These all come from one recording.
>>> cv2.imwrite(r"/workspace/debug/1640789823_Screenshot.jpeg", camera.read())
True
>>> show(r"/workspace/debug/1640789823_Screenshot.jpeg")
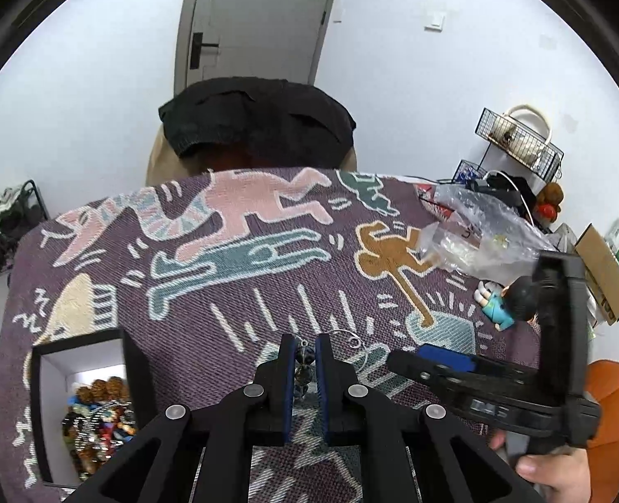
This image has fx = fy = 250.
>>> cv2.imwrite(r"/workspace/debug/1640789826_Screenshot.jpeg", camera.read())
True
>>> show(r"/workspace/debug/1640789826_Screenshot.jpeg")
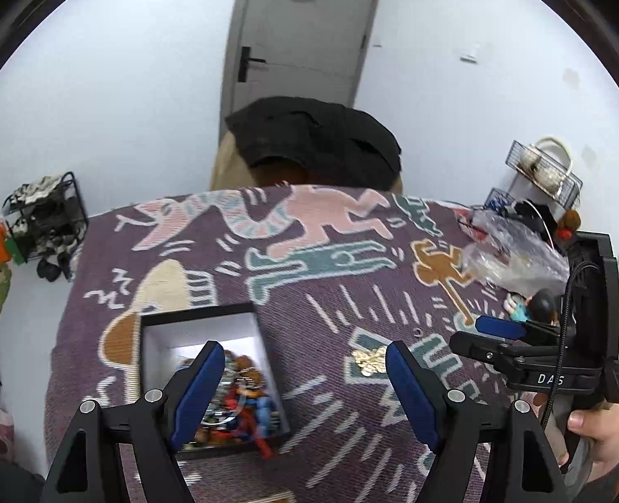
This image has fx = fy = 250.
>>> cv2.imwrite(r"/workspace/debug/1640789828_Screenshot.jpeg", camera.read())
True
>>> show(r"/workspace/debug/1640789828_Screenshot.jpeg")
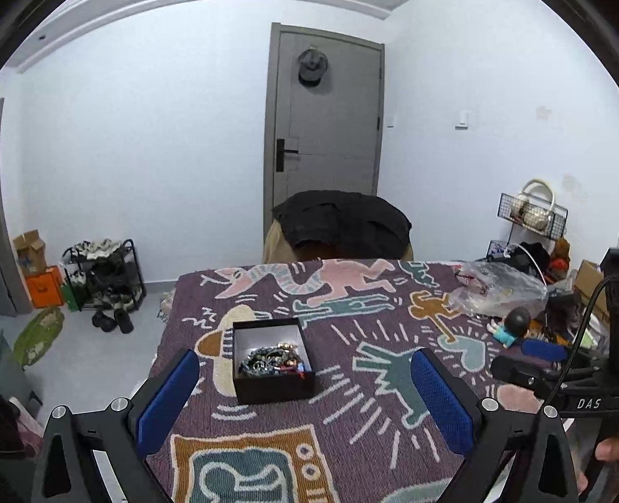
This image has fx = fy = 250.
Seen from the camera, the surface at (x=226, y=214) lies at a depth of 174.8 cm.
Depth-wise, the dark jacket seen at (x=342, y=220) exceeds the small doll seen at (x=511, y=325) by 48.1 cm.
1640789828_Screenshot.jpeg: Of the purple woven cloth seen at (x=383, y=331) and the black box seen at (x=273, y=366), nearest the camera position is the black box.
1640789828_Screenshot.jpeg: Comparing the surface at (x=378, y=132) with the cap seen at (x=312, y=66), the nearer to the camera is the cap seen at (x=312, y=66).
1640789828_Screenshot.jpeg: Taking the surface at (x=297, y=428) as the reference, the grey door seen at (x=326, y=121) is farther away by 140.9 cm.
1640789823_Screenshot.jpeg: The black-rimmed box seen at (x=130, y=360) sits 13.2 cm from the camera.
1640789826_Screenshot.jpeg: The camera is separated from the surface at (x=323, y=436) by 17.8 cm.
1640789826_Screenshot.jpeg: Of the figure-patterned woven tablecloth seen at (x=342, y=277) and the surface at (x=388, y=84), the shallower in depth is the figure-patterned woven tablecloth seen at (x=342, y=277).
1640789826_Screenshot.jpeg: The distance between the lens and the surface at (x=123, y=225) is 32.3 cm.
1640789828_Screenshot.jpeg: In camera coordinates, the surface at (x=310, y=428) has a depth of 26.1 cm.
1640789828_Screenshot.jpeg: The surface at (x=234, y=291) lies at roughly 55.6 cm from the camera.
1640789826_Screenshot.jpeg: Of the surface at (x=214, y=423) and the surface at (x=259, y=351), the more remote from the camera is the surface at (x=259, y=351).
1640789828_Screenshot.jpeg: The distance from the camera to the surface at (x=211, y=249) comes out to 181.2 cm.
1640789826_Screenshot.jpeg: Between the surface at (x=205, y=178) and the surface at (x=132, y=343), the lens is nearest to the surface at (x=132, y=343).
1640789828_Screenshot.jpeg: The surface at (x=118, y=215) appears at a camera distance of 148.1 cm.
